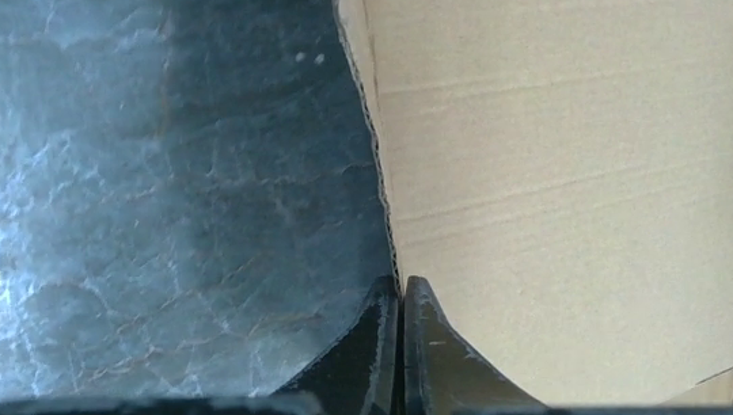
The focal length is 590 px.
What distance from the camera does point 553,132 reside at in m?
0.191

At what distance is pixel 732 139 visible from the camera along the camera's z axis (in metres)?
0.222

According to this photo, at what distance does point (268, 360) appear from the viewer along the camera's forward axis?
23.2 centimetres

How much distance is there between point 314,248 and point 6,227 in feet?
0.329

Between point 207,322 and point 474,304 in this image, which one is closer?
point 474,304

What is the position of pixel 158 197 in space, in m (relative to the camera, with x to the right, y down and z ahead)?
(-0.070, -0.003, 0.203)

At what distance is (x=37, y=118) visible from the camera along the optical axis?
0.185 meters

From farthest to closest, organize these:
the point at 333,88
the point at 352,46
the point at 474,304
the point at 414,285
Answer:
1. the point at 333,88
2. the point at 474,304
3. the point at 352,46
4. the point at 414,285

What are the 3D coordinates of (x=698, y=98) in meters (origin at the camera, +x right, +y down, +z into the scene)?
(0.125, -0.041, 0.212)

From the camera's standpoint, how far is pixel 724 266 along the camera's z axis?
0.760ft

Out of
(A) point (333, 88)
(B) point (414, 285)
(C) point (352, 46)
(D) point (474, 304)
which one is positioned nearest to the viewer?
(B) point (414, 285)

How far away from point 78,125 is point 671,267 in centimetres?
21.7

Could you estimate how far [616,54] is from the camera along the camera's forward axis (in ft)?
0.640

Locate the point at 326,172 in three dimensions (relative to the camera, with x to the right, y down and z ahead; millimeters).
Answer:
(-15, -13, 225)

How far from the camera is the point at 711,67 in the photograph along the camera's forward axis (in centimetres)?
21.2

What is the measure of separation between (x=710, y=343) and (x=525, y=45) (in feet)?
0.504

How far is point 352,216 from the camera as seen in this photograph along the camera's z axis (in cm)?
23.3

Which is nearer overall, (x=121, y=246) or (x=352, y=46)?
(x=352, y=46)

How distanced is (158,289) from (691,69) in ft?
0.684

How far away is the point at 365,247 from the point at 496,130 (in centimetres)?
7.9

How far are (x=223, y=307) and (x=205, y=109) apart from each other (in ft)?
0.237

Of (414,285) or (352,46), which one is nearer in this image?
(414,285)

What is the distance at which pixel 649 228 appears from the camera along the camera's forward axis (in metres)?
0.214
